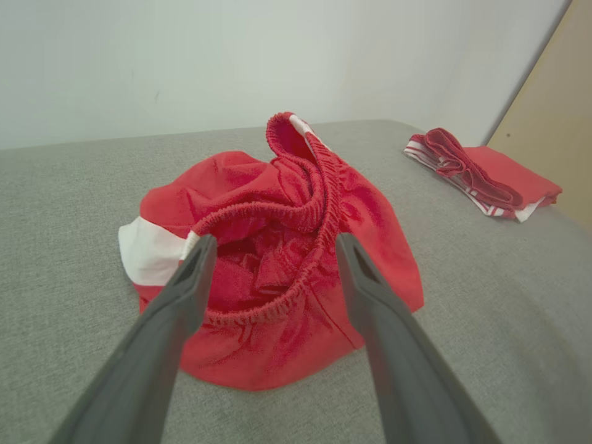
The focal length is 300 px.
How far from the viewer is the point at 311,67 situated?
62.6 centimetres

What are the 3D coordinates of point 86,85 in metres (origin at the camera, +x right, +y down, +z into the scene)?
(-0.314, -0.207, 0.421)

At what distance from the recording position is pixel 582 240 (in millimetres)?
405

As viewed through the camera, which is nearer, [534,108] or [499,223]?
[499,223]

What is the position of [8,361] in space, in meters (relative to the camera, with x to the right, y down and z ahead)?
(-0.150, 0.072, 0.134)

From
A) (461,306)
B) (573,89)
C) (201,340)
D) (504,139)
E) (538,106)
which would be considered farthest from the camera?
(504,139)

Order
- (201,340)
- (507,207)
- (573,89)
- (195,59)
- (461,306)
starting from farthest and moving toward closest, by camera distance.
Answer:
1. (573,89)
2. (195,59)
3. (507,207)
4. (461,306)
5. (201,340)

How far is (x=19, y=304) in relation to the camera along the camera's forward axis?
0.510 feet

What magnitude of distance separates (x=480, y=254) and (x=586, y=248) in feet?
0.671

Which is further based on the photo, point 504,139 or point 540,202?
point 504,139

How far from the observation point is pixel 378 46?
27.24 inches

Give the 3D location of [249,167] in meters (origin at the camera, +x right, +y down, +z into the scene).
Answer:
(-0.029, -0.034, 0.187)

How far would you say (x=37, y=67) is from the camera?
376 millimetres

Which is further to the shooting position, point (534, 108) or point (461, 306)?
point (534, 108)

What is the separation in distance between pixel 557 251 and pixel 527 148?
3.294ft

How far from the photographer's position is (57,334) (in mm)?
150

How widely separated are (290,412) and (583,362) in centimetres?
26.5

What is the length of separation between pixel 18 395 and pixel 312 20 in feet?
2.180

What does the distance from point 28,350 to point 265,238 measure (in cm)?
14.4

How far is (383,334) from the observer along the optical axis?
7.0 centimetres

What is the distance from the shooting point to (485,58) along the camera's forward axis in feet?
3.098

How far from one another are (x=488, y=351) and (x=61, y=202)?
1.175 ft

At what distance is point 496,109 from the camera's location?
117.3cm
